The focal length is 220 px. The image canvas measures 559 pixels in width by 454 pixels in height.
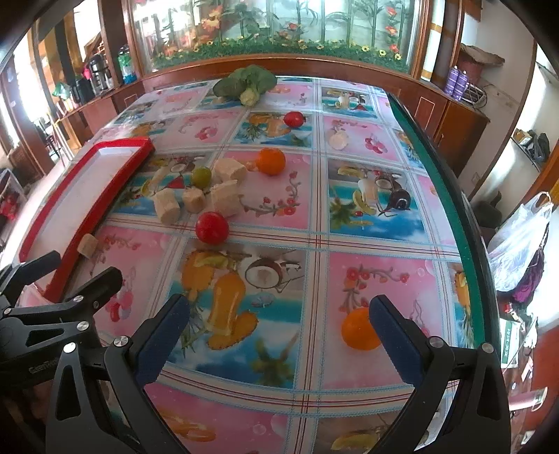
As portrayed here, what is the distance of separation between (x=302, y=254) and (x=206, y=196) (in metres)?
0.130

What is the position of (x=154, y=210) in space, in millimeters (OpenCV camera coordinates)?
(-151, -28, 232)

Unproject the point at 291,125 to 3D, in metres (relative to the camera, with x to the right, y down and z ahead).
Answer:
(0.021, -0.170, 0.312)

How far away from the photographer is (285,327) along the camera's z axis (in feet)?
0.527

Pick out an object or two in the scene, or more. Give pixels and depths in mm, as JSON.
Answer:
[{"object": "dark small fruit", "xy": [400, 199], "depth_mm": 214}, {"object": "green fruit", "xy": [202, 177], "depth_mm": 237}, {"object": "red tomato", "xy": [212, 227], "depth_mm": 189}]

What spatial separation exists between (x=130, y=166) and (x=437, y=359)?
1.200 ft

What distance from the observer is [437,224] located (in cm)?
21.7

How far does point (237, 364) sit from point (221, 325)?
35 millimetres

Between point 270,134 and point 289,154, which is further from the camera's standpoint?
point 270,134

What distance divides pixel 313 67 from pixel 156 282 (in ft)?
4.111

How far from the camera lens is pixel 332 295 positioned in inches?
6.89

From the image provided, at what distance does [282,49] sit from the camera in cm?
88.1

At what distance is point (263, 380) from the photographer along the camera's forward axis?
13.4 cm

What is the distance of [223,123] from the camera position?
0.344 metres

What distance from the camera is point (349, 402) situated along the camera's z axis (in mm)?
119

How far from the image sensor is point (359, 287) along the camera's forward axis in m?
0.178

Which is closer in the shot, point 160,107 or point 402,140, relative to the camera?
point 402,140

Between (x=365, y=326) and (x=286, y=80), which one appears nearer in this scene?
(x=365, y=326)
